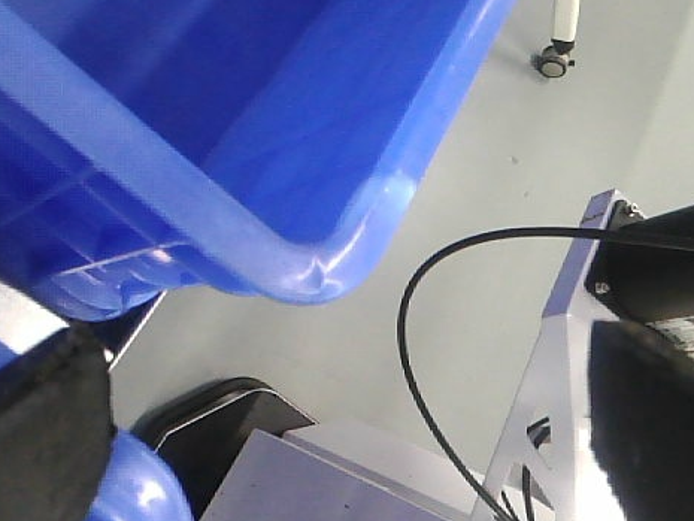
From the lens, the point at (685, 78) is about 194cm away.
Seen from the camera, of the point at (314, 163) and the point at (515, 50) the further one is the point at (515, 50).
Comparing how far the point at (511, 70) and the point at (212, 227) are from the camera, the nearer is the point at (212, 227).
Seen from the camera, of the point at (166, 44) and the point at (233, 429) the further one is the point at (233, 429).
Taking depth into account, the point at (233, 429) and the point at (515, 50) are 108cm apart.
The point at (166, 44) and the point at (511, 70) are 139cm apart.
